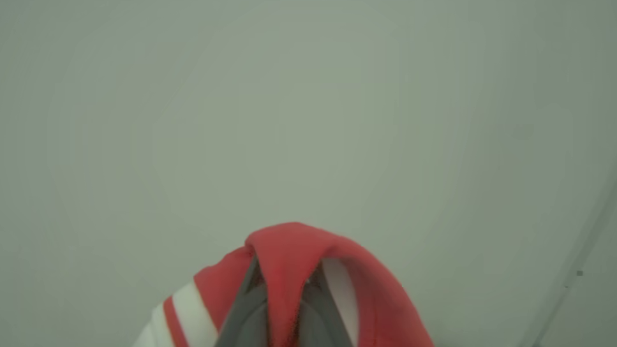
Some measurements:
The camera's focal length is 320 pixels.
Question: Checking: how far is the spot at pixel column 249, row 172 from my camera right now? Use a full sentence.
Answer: Measured from the camera, the spot at pixel column 249, row 172 is 43.5 cm away.

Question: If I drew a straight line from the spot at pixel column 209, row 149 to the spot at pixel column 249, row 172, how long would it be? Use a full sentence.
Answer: Measured point to point, the spot at pixel column 209, row 149 and the spot at pixel column 249, row 172 are 6.3 cm apart.

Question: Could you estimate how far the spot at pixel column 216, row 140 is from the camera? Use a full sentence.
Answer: The spot at pixel column 216, row 140 appears at a camera distance of 40.3 cm.

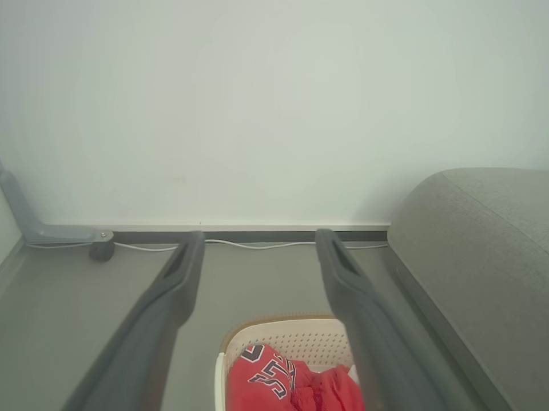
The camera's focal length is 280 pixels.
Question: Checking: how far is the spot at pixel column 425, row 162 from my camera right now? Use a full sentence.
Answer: Measured from the camera, the spot at pixel column 425, row 162 is 79.6 cm away.

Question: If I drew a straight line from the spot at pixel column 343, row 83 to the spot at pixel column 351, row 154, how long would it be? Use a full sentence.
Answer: Measured point to point, the spot at pixel column 343, row 83 and the spot at pixel column 351, row 154 are 18.6 cm apart.

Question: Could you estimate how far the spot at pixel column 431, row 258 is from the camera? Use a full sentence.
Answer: The spot at pixel column 431, row 258 appears at a camera distance of 60.6 cm.

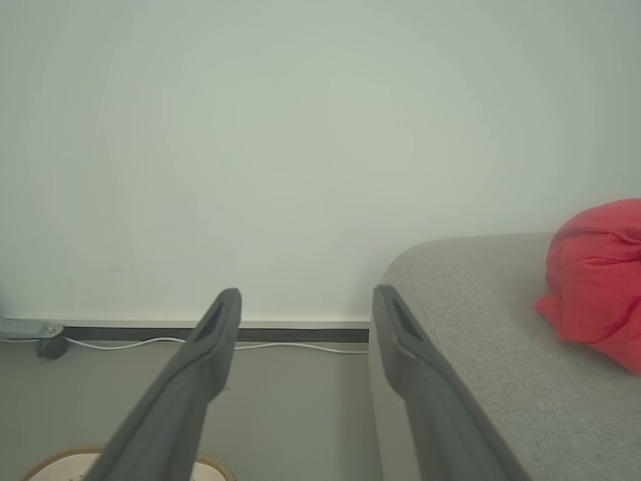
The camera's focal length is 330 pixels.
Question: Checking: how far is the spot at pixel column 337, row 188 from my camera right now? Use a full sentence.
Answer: Measured from the camera, the spot at pixel column 337, row 188 is 62.0 cm away.

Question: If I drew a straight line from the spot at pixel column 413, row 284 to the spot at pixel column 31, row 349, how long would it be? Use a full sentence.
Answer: Measured point to point, the spot at pixel column 413, row 284 and the spot at pixel column 31, row 349 are 95.2 cm apart.

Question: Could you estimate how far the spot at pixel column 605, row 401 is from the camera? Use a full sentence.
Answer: The spot at pixel column 605, row 401 appears at a camera distance of 22.5 cm.

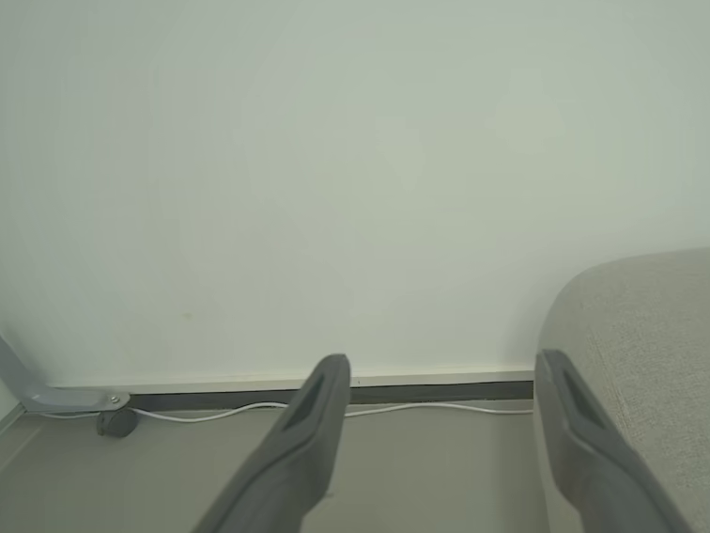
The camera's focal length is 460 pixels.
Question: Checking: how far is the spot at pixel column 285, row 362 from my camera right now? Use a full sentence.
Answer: Measured from the camera, the spot at pixel column 285, row 362 is 85.0 cm away.

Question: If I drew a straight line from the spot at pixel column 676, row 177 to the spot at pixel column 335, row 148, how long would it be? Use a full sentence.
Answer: Measured point to point, the spot at pixel column 676, row 177 and the spot at pixel column 335, row 148 are 44.7 cm apart.

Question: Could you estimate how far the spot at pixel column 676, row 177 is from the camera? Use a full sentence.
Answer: The spot at pixel column 676, row 177 appears at a camera distance of 56.0 cm.

